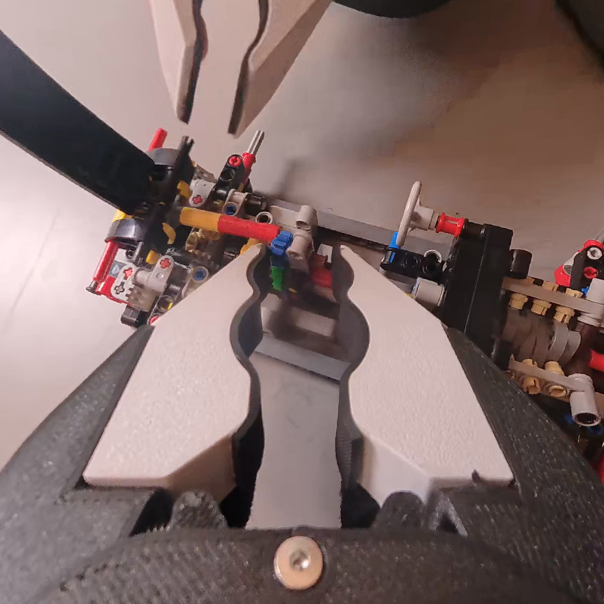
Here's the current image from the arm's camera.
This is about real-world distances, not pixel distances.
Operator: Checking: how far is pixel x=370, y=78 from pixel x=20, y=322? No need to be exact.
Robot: about 23 centimeters
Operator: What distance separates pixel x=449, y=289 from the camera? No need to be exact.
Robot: about 13 centimeters
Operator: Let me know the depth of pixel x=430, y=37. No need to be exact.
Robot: about 23 centimeters
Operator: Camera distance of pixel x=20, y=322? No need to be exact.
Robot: about 20 centimeters
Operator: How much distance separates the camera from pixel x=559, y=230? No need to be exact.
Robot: about 19 centimeters
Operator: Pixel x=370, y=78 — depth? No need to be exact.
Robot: about 23 centimeters
